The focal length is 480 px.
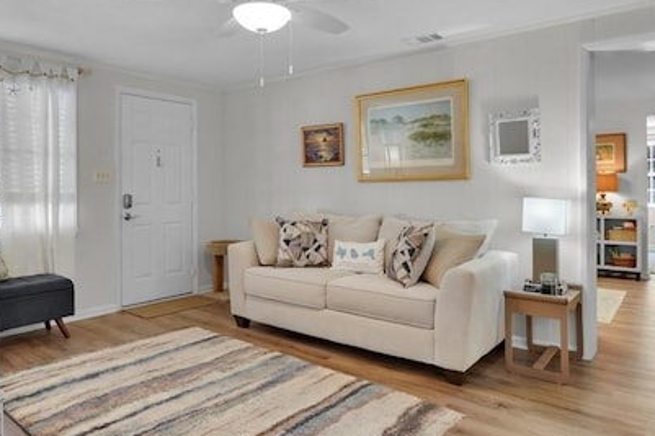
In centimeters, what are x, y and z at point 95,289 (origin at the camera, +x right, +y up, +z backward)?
(-216, -66, -443)

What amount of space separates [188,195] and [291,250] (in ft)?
5.93

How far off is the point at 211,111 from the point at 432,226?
10.2ft

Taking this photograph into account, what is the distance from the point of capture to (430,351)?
121 inches

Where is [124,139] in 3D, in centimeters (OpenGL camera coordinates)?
(-200, 78, -463)

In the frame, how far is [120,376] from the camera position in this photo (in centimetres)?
302

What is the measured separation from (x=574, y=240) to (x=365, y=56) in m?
2.28

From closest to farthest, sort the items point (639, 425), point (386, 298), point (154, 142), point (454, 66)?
point (639, 425) < point (386, 298) < point (454, 66) < point (154, 142)

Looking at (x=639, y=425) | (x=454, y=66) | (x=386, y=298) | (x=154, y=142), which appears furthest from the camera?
(x=154, y=142)

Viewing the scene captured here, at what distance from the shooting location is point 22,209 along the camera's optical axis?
12.5ft

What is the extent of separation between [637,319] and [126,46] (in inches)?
197

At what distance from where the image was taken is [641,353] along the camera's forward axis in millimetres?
3563

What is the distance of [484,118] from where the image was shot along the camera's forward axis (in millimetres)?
3789

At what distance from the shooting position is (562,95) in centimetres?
342

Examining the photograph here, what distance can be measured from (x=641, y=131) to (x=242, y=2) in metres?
6.24

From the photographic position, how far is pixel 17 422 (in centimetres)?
245

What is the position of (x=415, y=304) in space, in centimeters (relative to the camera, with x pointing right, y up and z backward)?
(55, -54, -311)

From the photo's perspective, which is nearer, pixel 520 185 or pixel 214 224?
pixel 520 185

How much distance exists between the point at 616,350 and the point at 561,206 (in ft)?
4.04

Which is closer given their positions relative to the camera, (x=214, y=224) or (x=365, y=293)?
(x=365, y=293)

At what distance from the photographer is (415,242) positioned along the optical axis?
3.42m

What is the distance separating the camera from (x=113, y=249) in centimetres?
458

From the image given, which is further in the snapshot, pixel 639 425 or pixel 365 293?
pixel 365 293
